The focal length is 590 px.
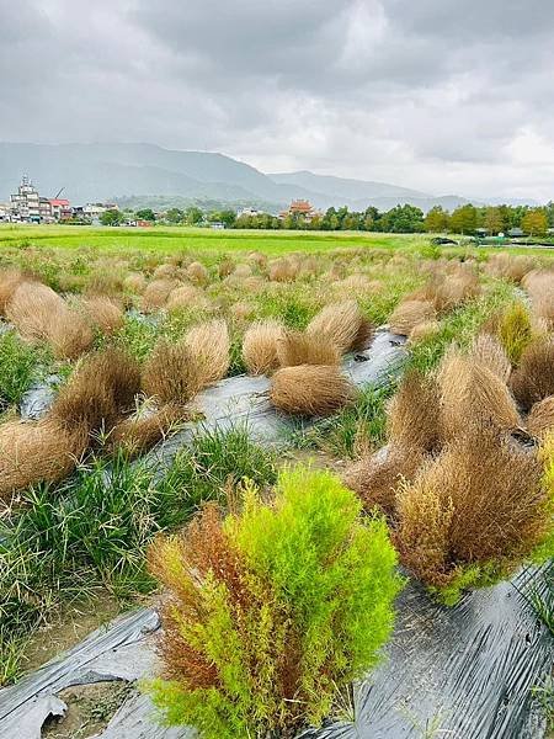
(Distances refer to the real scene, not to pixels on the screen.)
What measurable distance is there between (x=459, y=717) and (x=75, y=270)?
1502cm

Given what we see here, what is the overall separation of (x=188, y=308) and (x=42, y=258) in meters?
9.20

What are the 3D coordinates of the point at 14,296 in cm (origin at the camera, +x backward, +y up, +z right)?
(-963, 119, -426)

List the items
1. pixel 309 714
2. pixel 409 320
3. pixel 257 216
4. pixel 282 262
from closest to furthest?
pixel 309 714 → pixel 409 320 → pixel 282 262 → pixel 257 216

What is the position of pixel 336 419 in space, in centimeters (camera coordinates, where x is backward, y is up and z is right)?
(-519, -44, 52)

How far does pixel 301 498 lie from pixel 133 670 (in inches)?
41.3

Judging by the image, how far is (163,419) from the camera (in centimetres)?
455

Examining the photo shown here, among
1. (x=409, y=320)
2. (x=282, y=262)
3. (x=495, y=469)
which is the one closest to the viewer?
(x=495, y=469)

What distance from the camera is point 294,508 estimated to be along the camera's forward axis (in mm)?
1927

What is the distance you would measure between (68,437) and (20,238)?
31.9 m

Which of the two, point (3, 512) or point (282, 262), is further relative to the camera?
point (282, 262)

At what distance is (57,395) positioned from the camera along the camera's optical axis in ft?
16.0

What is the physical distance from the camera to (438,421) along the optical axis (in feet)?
13.4

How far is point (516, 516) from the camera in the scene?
2.53 meters

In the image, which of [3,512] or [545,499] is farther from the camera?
[3,512]

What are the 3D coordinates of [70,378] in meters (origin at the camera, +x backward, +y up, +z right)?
(-4.90, -0.08, -1.70)

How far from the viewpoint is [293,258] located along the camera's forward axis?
20.7 meters

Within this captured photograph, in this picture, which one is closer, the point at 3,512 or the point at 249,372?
the point at 3,512

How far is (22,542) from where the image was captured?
10.2 ft

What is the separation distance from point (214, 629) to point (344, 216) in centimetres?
6665

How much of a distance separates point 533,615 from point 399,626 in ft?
2.27

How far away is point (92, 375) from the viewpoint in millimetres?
4789

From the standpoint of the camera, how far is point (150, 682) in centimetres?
185
